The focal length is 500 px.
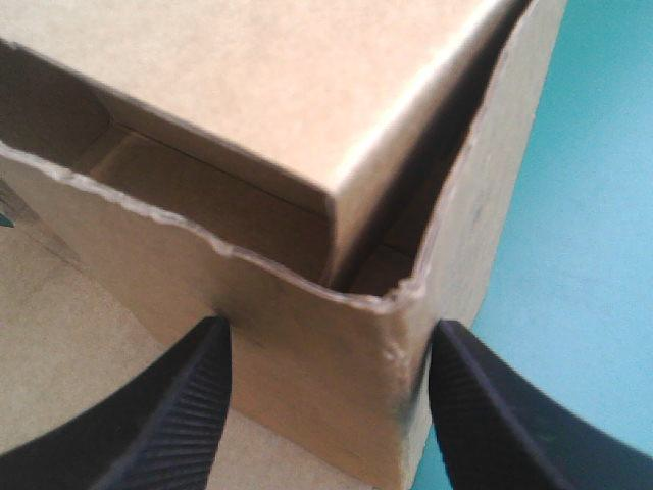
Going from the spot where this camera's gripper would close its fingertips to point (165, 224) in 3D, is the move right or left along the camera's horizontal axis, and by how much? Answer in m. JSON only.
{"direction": "left", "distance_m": 0.030}

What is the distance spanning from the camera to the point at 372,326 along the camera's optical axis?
0.081 m

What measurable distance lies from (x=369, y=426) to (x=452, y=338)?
47 mm

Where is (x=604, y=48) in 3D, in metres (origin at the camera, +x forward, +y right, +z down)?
(0.307, 0.169, -0.104)

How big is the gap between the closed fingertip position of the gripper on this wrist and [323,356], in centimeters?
1.4

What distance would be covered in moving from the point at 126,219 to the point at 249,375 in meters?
0.085

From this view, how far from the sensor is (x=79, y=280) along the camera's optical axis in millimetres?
297

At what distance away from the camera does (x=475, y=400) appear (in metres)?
0.091

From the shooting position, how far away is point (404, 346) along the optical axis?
90mm

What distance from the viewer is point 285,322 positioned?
0.102 m

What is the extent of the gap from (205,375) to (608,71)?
0.985 ft

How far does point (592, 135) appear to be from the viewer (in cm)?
28.3

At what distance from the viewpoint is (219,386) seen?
0.361ft

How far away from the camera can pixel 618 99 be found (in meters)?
0.290

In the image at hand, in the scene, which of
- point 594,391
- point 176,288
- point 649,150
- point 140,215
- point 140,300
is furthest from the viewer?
point 649,150

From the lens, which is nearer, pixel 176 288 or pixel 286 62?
pixel 286 62

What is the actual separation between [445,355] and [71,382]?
0.232 meters

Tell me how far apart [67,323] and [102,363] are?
35mm

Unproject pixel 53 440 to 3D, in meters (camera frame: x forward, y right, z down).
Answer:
(0.070, -0.037, 0.030)

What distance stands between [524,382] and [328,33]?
0.076 metres

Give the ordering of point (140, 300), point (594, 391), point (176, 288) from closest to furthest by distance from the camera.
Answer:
point (176, 288), point (140, 300), point (594, 391)

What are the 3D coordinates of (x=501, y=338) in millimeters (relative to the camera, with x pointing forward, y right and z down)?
(242, 84, 56)

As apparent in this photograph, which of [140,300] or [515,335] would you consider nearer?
[140,300]

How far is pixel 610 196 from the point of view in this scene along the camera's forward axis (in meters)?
0.265

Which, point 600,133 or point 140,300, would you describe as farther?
point 600,133

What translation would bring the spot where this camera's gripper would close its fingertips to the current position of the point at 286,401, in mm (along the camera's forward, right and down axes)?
(47, -15, 28)

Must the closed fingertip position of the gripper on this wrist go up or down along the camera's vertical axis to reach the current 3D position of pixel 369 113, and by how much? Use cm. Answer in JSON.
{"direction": "up", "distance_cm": 5.1}
